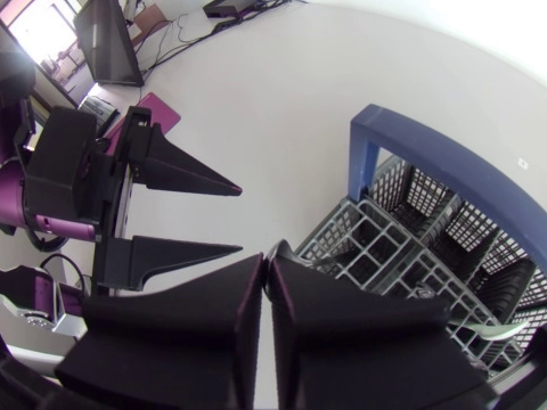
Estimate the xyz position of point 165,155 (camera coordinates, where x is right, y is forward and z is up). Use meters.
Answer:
(-0.074, 0.164, 0.033)

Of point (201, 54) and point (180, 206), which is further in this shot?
point (201, 54)

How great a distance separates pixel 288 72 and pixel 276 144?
19.0cm

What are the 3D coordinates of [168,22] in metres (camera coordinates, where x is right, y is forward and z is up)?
(-0.562, 1.043, 0.968)

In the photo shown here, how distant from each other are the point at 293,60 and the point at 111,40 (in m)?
0.622

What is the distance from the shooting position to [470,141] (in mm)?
290

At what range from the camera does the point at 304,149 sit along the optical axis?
374 mm

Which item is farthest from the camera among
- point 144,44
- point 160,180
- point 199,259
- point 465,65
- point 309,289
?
point 144,44

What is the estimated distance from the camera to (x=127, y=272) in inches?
5.10

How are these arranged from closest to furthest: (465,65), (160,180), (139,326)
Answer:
(139,326), (160,180), (465,65)

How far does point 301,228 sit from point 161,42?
1.039 m

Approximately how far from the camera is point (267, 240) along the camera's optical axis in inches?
12.93

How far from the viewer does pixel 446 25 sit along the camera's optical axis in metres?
0.385

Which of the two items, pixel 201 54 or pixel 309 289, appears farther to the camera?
pixel 201 54

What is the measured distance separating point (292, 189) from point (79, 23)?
1.148 meters

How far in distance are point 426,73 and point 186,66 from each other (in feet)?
2.044

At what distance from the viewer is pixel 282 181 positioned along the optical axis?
36.1cm

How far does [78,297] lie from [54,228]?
0.974ft

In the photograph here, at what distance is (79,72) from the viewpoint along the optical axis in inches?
121.29

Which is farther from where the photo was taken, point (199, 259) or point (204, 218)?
point (204, 218)

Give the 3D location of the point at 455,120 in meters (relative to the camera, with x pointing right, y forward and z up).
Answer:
(0.281, 0.312, 0.127)

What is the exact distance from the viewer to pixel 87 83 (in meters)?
3.102

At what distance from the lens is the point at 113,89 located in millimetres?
793
